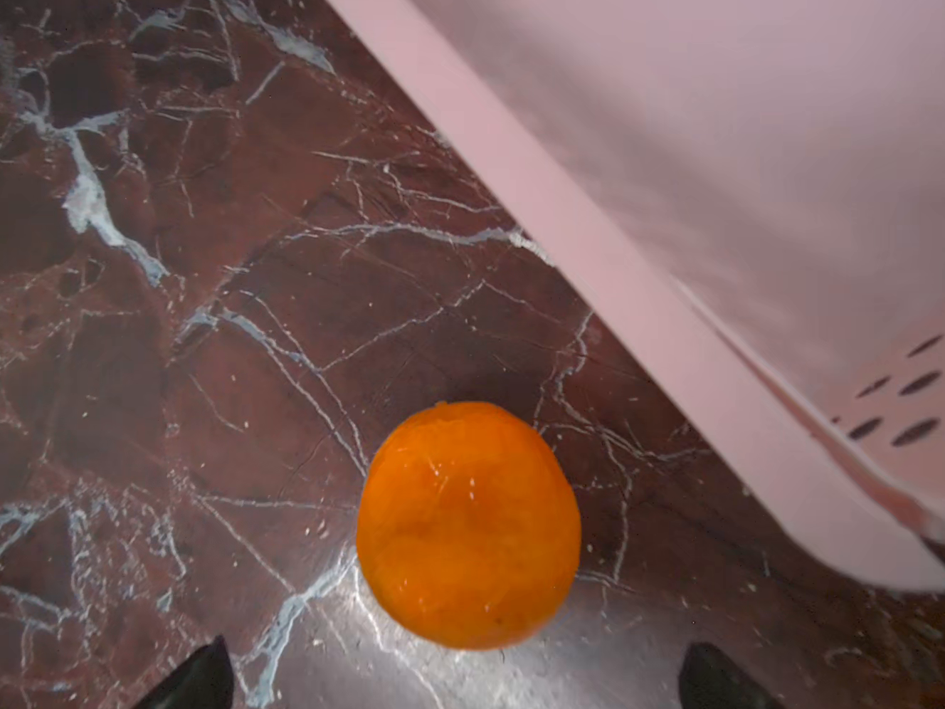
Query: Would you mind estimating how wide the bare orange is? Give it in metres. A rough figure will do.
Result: 0.06
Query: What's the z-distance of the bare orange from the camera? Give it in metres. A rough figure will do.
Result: 0.12
